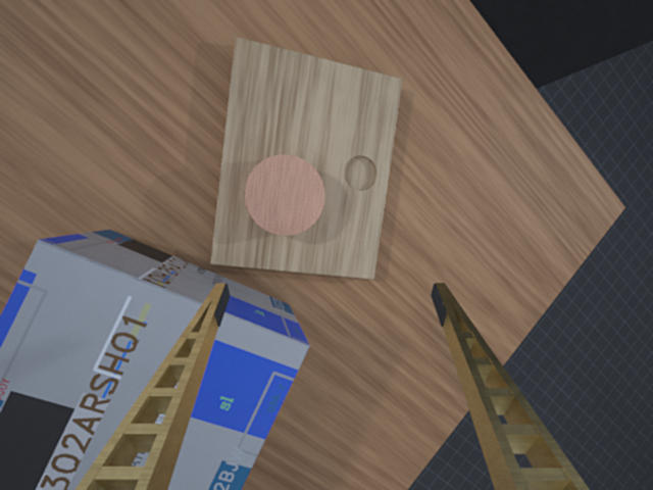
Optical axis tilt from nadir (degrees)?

15°

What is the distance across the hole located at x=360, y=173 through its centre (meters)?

0.024 meters

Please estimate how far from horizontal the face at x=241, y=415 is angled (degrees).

0°

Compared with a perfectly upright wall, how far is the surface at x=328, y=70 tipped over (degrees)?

90°

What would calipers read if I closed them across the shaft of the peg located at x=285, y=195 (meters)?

0.049 meters

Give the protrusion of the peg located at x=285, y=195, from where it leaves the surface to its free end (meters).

0.020 meters

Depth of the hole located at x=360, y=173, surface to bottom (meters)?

0.004 meters

